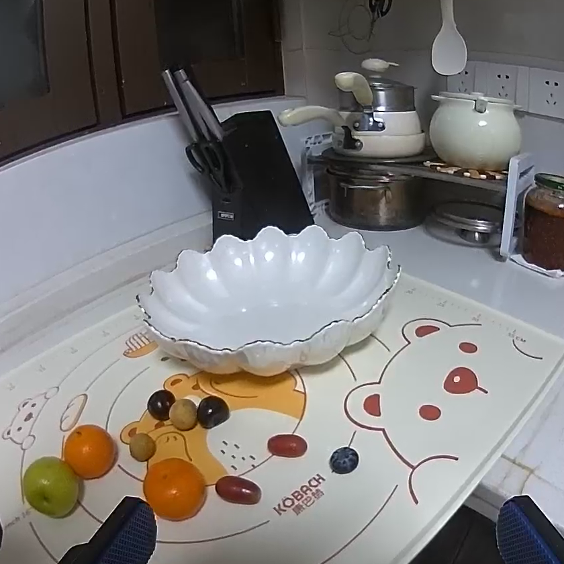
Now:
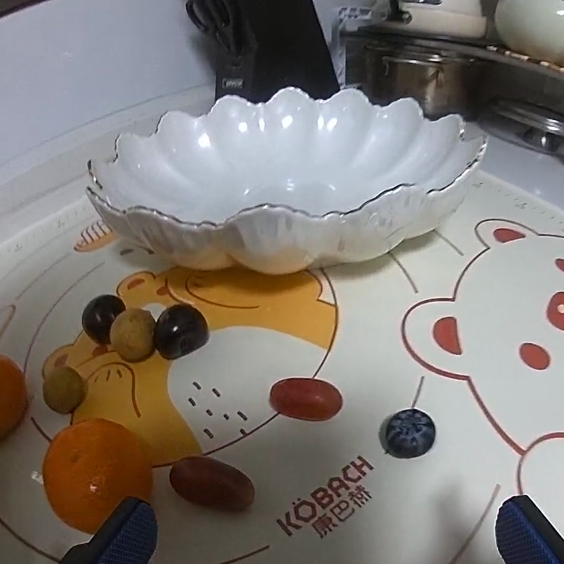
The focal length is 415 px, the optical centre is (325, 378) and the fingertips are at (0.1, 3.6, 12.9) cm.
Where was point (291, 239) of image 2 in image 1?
[274, 358]
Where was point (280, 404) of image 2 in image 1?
[273, 449]
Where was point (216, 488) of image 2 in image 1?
[241, 490]
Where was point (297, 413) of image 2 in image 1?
[282, 453]
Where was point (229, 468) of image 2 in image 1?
[247, 481]
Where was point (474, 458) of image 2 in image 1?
[382, 471]
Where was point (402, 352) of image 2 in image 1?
[344, 417]
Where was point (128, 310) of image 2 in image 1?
[179, 400]
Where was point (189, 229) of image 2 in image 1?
[216, 353]
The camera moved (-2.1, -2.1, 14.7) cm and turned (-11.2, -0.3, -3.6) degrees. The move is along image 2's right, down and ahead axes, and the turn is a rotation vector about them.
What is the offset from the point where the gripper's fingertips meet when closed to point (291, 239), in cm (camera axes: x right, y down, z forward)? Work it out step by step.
Match in image 1: (274, 358)
Lens distortion: too large to triangulate
Estimated depth ≈ 18.2 cm
Right of the camera ≈ -1.5 cm
Down from the camera ≈ -6.3 cm
From the fingertips = (right, down, depth) - fingertips = (-1.5, -6.3, 18.2) - (0.1, 3.6, 12.9) = (-1.6, -9.9, 5.3) cm
Between the fingers? no
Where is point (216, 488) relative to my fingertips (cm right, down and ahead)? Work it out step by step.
Match in image 1: (241, 490)
Lens distortion: small
Without the rotation = (241, 490) rotated by (11.2, 0.3, 3.6) degrees = (242, 401)
Shift in y = 401 - 488 = -87 px
Pixels from centre = 401 - 378 = 23 px
Depth = (focal length * move down - pixels from centre * move ahead) / shift = (415 * (-2.1) - 23 * 14.7) / (-87) = (-871.5 - 338.1) / (-87) = -1209.6 / (-87) = 13.9 cm
Right of the camera ≈ -3.8 cm
Down from the camera ≈ 3.9 cm
From the fingertips = (right, down, depth) - fingertips = (-3.8, 3.9, 13.9) - (0.1, 3.6, 12.9) = (-3.9, 0.3, 1.0) cm
Between the fingers? maybe
